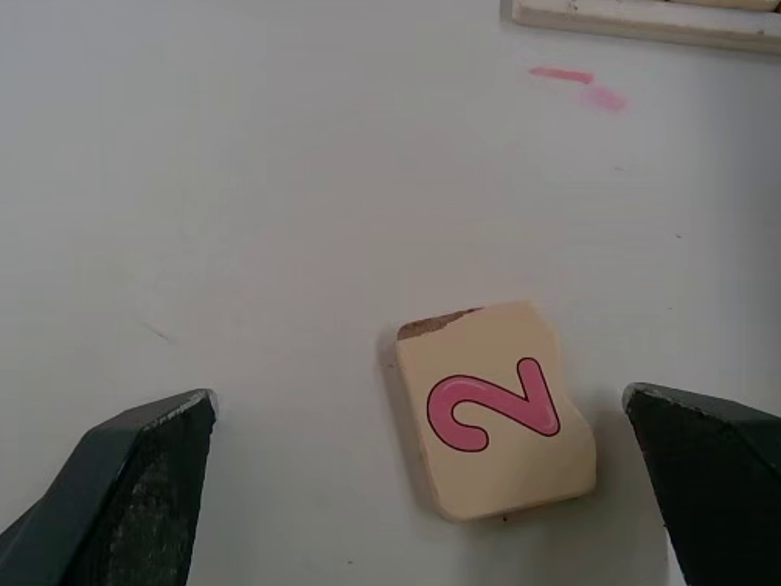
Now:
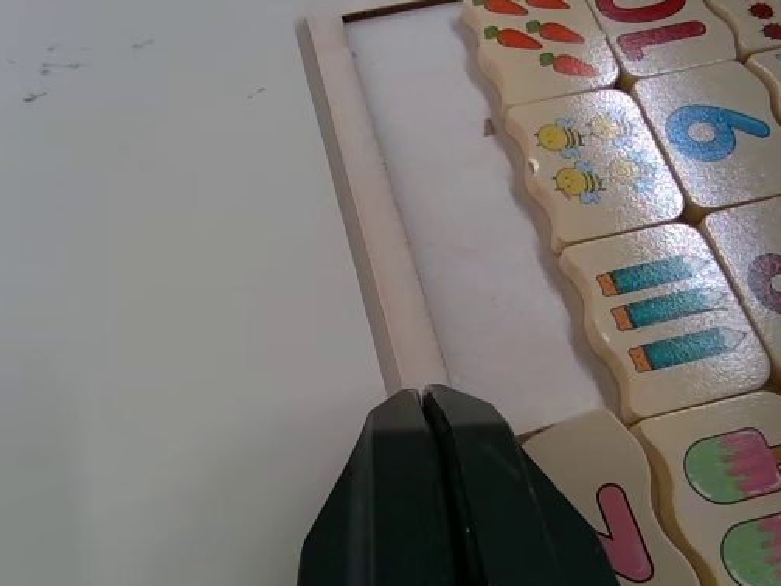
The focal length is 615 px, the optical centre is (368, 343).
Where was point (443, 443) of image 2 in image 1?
on the gripper
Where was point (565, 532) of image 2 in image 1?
on the gripper
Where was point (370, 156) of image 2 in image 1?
out of view
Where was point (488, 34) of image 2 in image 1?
out of view
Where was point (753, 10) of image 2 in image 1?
out of view
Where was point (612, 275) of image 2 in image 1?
out of view
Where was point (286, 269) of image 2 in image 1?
out of view
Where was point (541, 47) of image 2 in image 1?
out of view
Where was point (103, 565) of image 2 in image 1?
out of view
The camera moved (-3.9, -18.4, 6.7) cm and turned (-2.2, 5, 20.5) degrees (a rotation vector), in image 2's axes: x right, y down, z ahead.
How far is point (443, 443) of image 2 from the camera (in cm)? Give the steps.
Match in image 1: it moves with the camera, so can't triangulate
Depth by eye: about 8.1 cm
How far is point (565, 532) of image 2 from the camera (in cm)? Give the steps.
Match in image 1: it moves with the camera, so can't triangulate
Depth by eye: about 6.7 cm
